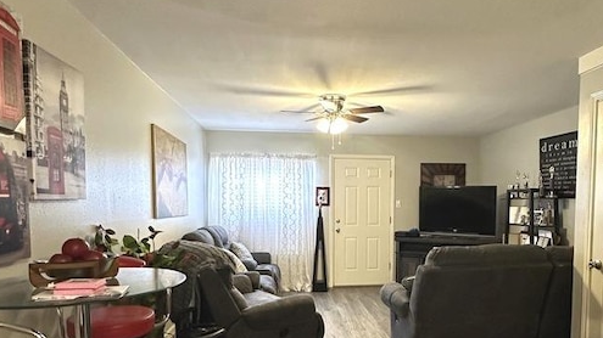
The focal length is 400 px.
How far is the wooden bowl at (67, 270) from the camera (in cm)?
139.9
